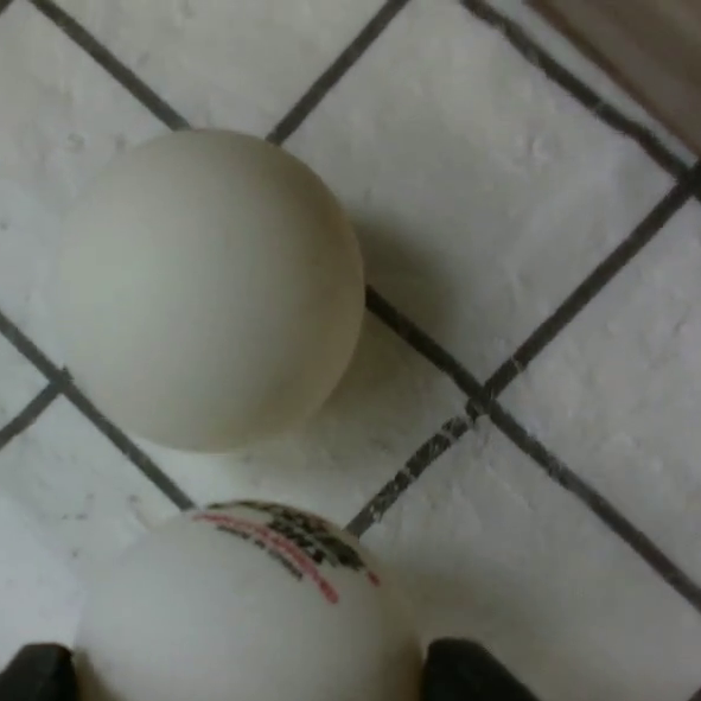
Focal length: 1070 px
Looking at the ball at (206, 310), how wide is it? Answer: Approximately 4 centimetres.
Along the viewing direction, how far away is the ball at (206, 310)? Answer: Roughly 12 centimetres from the viewpoint.
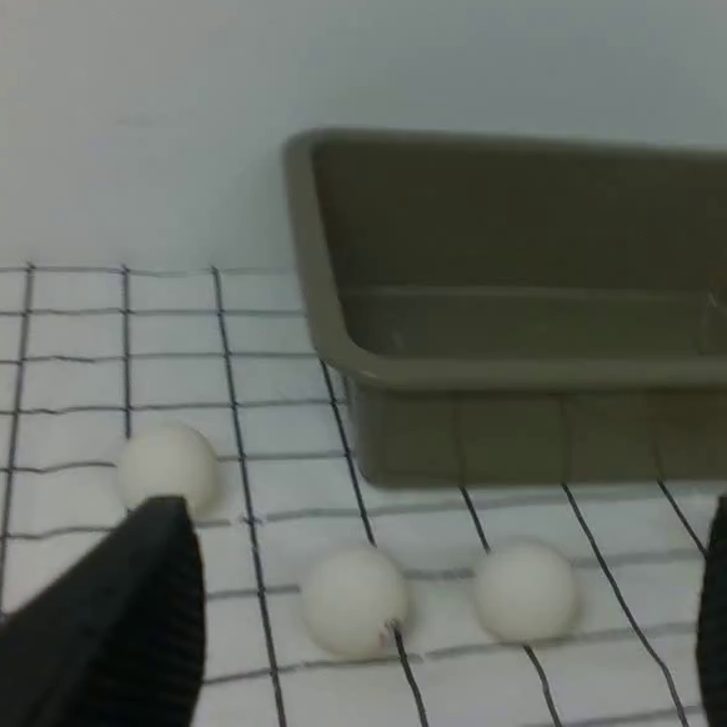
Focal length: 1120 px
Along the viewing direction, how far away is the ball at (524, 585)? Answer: Roughly 43 centimetres from the viewpoint.
